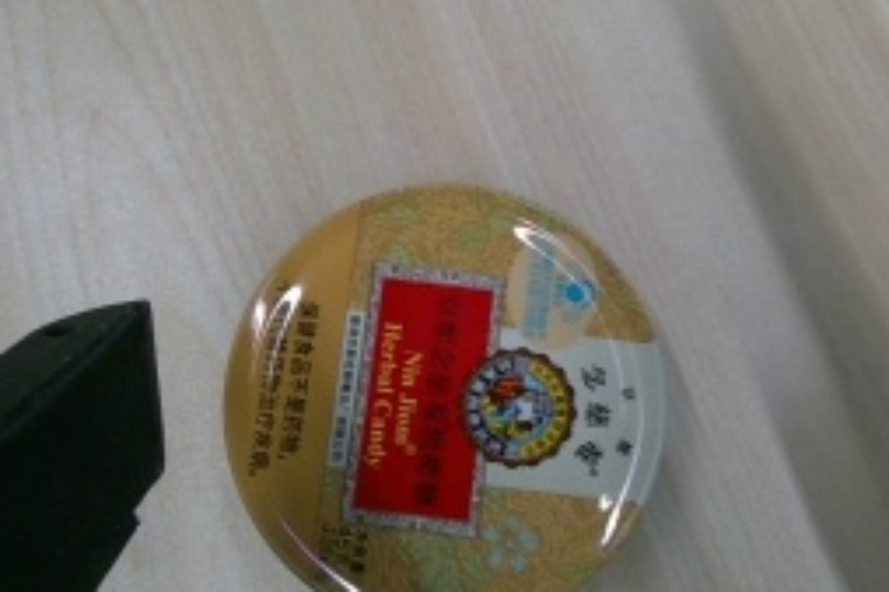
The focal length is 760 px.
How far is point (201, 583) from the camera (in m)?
0.137
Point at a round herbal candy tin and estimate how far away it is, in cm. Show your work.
Pixel: (449, 401)
Edges: (225, 408), (663, 408)
Apparent span = 663 - 225 = 438 px
Real span ~ 6.9 cm
Depth = focal length * real span / apparent span = 760 * 6.9 / 438 = 12.0 cm
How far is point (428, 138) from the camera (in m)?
0.153
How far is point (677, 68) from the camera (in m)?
0.156
